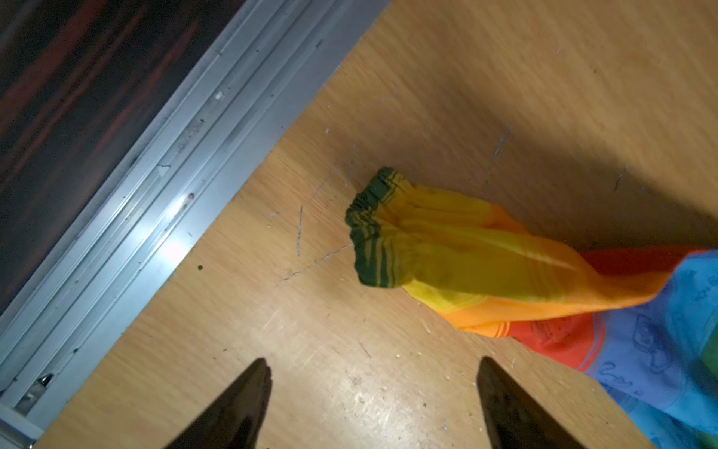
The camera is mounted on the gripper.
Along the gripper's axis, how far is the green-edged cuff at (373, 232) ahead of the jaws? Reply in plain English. About 0.050 m.
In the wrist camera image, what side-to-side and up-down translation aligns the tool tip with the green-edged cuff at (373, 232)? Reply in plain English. You'd go 0.005 m right and 0.027 m up.
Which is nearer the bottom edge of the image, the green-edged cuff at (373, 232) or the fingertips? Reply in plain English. The fingertips are nearer the bottom of the image than the green-edged cuff at (373, 232).
